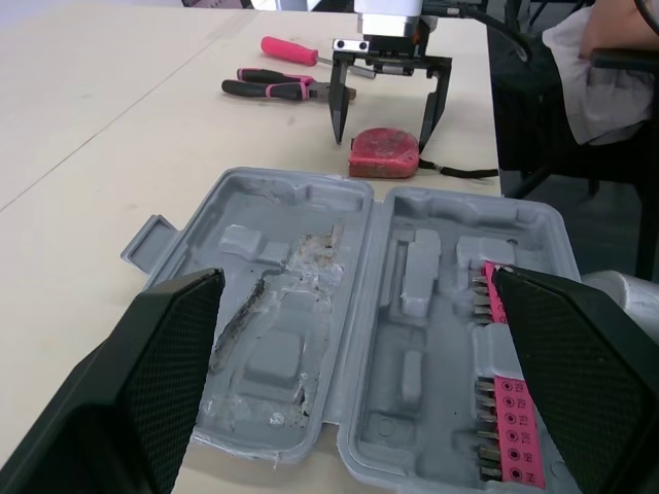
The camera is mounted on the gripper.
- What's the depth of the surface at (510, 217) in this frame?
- Approximately 27.9 cm
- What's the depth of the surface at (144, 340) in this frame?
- Approximately 6.3 cm
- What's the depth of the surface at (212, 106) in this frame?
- Approximately 44.9 cm
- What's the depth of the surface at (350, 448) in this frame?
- Approximately 17.1 cm
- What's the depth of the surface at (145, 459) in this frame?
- Approximately 6.3 cm
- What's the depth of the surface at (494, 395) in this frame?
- Approximately 19.5 cm
